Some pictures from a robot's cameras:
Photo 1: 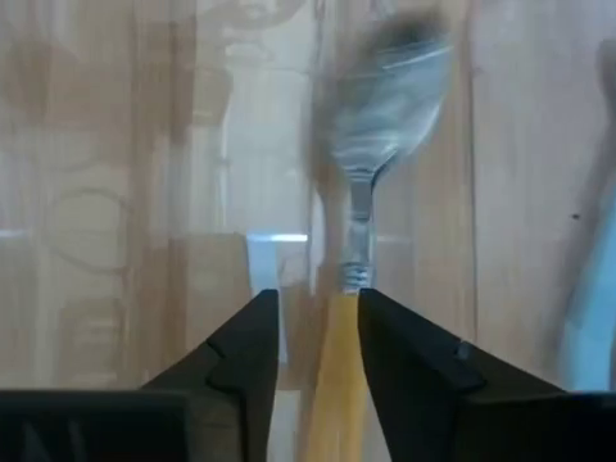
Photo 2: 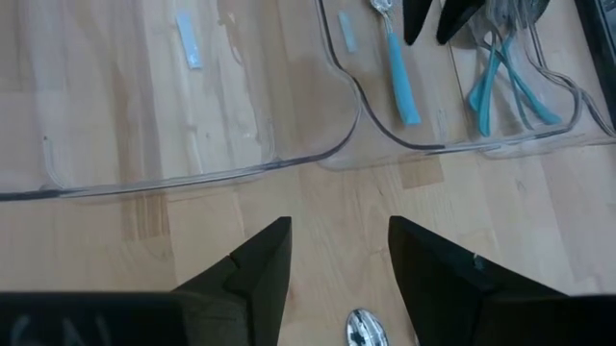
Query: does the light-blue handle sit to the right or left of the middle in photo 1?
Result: right
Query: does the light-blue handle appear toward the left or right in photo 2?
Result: right
